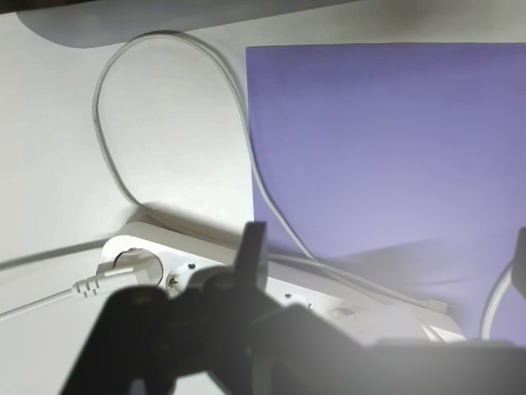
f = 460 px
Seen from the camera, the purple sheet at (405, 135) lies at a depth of 375 millimeters.
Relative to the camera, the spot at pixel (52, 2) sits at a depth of 373 millimeters.
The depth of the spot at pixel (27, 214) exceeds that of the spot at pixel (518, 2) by 64 millimeters.
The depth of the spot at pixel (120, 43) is 370 millimeters.
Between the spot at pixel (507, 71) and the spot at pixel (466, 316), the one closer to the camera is the spot at pixel (507, 71).
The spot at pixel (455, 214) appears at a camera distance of 390 millimeters.
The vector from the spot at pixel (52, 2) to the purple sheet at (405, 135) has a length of 299 millimeters.
